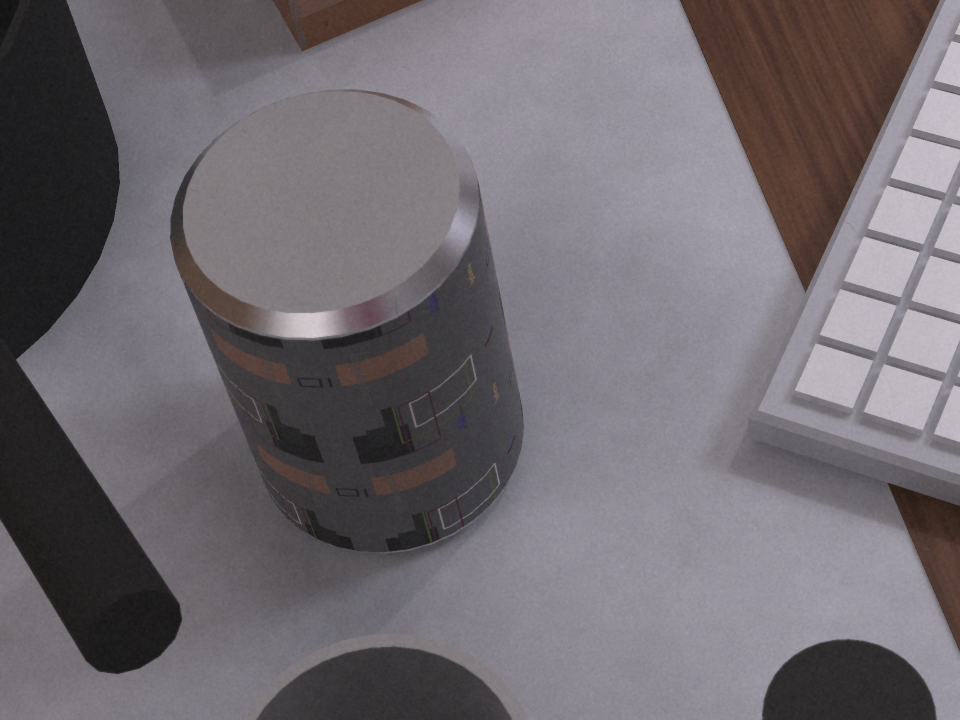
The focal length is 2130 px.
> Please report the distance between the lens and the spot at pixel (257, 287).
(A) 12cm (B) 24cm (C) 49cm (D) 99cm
(C)
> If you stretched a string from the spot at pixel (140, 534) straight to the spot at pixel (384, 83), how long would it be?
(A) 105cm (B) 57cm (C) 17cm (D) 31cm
(C)
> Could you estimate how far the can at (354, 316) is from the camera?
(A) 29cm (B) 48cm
(B)
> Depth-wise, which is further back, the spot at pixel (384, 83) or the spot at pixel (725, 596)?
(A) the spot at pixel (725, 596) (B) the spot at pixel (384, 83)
(B)
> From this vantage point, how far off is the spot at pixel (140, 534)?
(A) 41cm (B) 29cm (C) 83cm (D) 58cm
(D)
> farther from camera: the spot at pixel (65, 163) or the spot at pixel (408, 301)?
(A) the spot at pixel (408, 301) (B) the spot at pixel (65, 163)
(B)
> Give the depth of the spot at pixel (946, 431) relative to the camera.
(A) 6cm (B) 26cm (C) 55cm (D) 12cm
(C)
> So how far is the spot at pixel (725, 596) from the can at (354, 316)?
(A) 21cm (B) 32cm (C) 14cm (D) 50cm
(C)
